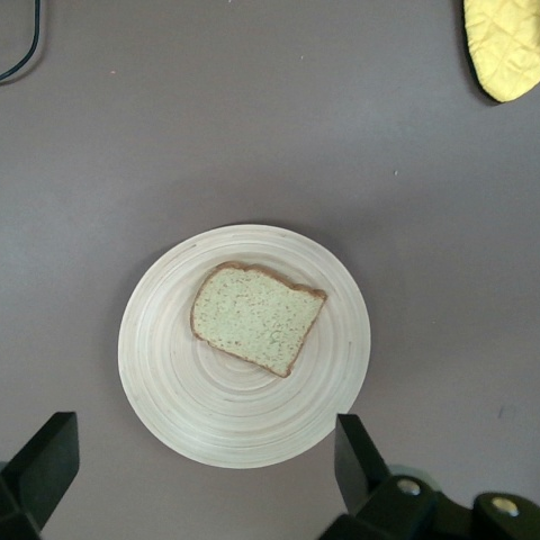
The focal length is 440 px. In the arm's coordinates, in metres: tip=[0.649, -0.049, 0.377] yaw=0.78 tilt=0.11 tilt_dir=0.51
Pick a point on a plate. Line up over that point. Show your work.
Plate: pixel (216, 407)
Where the gripper would land: (193, 293)
Offset right in the picture ≈ 0.023 m
Offset up in the picture ≈ -0.148 m
Picture right, in the arm's axes = (cos(yaw), sin(yaw)) = (cos(0.78), sin(0.78)) = (0.711, 0.703)
Picture up, in the arm's axes = (-sin(yaw), cos(yaw)) = (-0.703, 0.711)
Move = offset right × picture right + offset up × picture up = 0.023 × (0.711, 0.703) + (-0.148) × (-0.703, 0.711) = (0.120, -0.089) m
Goal = tip + move = (0.649, -0.049) + (0.120, -0.089) = (0.769, -0.138) m
Length of the move = √(0.120² + (-0.089)²) = 0.149 m
Lined up before the move (within 0.02 m)? 0.149 ≥ 0.02, so no
